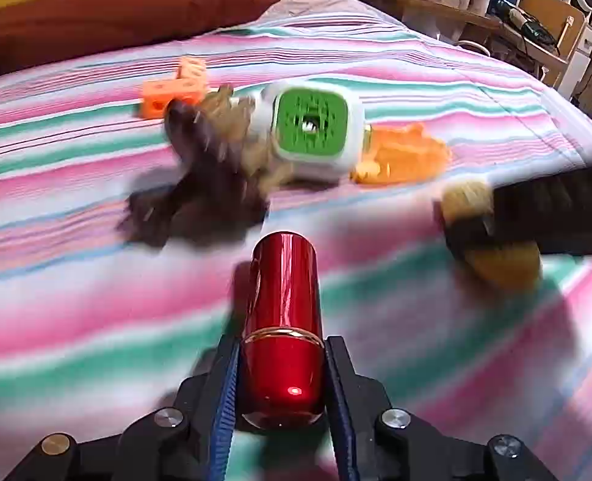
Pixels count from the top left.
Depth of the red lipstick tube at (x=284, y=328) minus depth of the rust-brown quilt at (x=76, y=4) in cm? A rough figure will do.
-14 cm
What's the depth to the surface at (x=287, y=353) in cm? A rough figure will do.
10 cm
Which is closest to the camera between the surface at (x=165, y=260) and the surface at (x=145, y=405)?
the surface at (x=145, y=405)
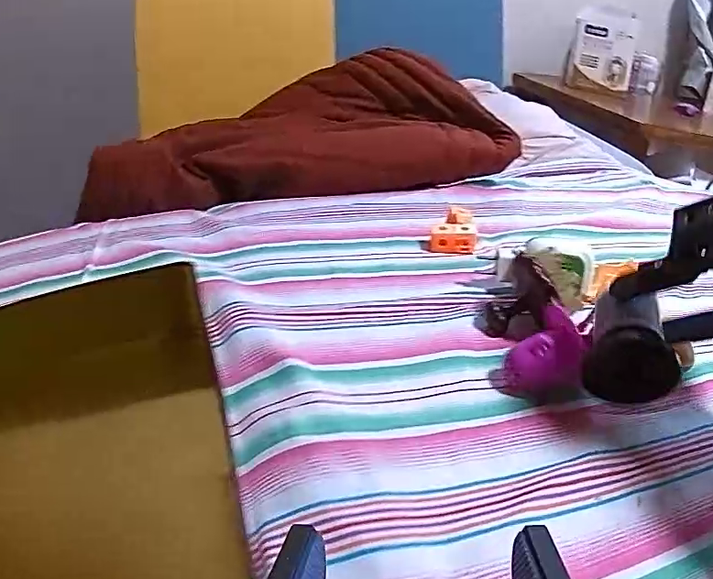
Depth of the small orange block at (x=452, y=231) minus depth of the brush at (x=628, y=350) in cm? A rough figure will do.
20 cm
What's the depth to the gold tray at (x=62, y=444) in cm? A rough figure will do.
28 cm
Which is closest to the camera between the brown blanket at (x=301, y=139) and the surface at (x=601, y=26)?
the brown blanket at (x=301, y=139)
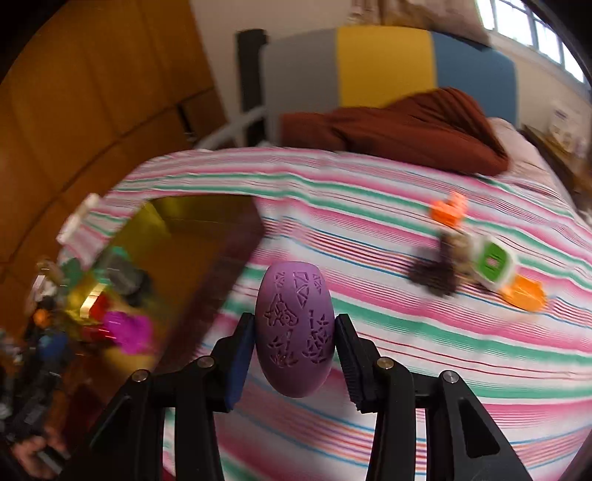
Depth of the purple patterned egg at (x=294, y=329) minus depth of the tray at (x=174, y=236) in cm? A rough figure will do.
-23 cm
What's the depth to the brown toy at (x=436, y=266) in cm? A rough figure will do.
21 cm
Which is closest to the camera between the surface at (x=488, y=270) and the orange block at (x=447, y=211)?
the surface at (x=488, y=270)
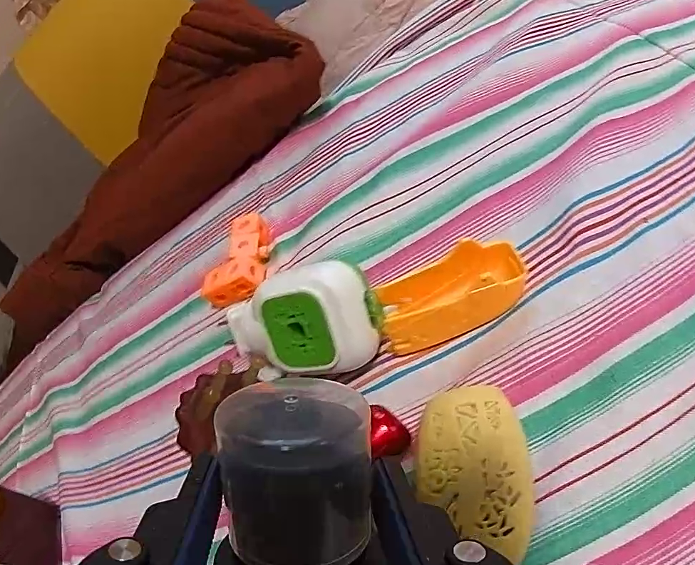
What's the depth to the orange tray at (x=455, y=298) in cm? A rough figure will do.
18 cm
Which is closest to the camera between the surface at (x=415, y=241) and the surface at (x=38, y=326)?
the surface at (x=415, y=241)
